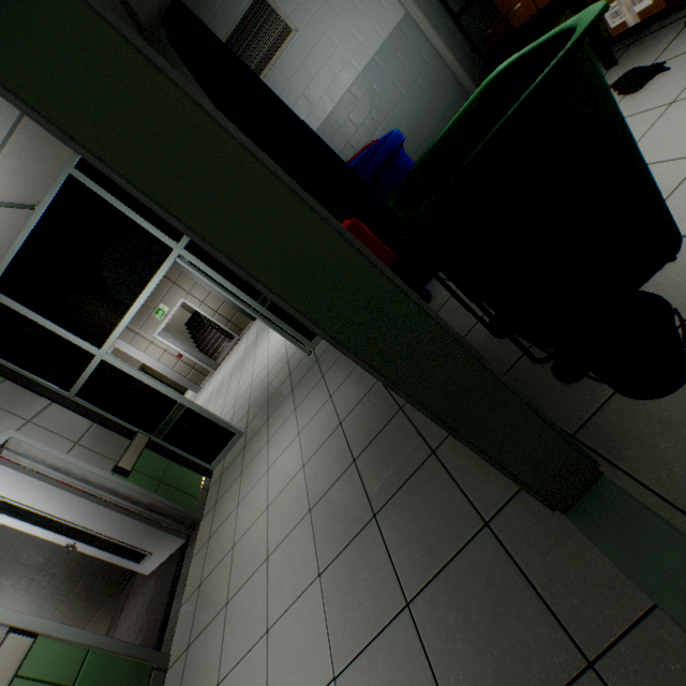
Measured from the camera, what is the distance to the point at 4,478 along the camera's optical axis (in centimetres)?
344

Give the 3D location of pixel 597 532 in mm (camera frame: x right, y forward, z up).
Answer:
(826, 1112, -614)

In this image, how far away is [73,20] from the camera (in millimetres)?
572

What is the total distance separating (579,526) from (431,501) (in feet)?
2.24

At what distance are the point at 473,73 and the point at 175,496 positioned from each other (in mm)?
6007

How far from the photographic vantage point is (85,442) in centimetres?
388

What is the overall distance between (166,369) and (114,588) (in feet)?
23.2

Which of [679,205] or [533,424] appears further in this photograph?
[679,205]

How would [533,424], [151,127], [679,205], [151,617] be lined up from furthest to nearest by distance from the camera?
1. [151,617]
2. [679,205]
3. [533,424]
4. [151,127]

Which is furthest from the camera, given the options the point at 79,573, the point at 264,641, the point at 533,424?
the point at 79,573

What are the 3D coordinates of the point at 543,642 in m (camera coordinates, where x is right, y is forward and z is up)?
(0.63, 1.08, -0.94)

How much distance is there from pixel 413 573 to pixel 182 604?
2766 millimetres

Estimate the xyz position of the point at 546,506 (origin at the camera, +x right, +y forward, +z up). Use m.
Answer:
(0.75, 1.26, -0.60)

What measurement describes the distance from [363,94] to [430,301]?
252 centimetres

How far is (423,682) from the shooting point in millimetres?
1268

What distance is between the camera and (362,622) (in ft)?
5.29

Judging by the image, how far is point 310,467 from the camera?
2840 mm

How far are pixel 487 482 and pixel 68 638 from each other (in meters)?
3.13

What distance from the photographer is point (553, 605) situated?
3.65ft

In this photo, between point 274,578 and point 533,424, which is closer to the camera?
point 533,424

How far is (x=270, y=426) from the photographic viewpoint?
418cm

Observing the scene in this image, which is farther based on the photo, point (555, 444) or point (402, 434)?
point (402, 434)

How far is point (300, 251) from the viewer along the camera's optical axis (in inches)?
29.9
